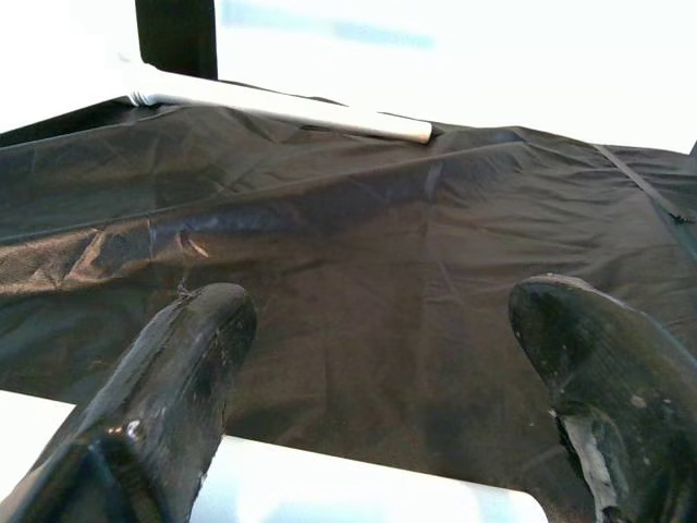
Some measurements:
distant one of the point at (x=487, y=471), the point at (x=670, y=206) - the point at (x=670, y=206)
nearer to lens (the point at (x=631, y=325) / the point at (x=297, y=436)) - the point at (x=631, y=325)
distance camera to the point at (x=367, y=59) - 63 centimeters
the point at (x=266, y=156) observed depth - 41 centimeters
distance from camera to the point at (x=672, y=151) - 56 centimeters
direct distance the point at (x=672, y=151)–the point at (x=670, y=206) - 22 centimeters
